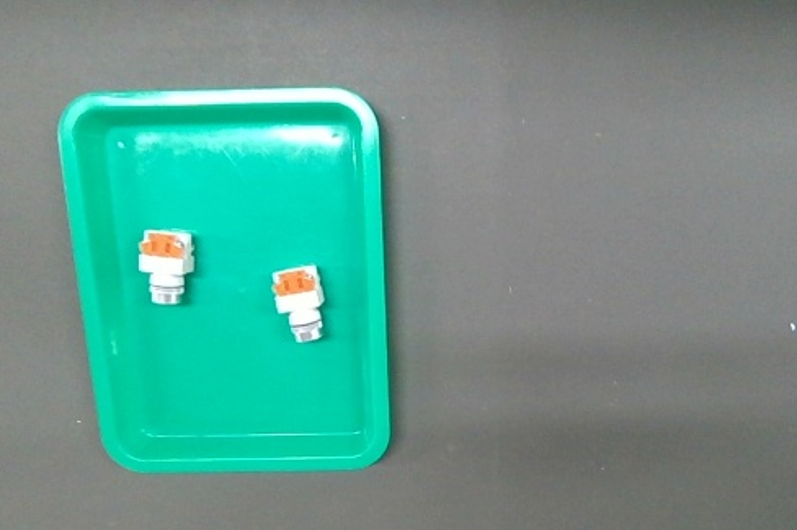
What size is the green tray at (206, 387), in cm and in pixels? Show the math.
True size ≈ 32.9 cm
Edges: (217, 92), (232, 470)
Size in the image = √((232 − 217)² + (470 − 92)²) = 378 px
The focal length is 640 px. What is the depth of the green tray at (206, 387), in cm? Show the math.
Distance = focal length × true size ÷ size in the image = 640 × 32.9 ÷ 378 = 55.7 cm
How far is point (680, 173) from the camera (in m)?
0.547
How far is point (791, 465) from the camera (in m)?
0.608
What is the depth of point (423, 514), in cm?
62.1
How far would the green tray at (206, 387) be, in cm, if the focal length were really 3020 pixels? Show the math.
Distance = focal length × true size ÷ size in the image = 3020 × 32.9 ÷ 378 = 262.9 cm
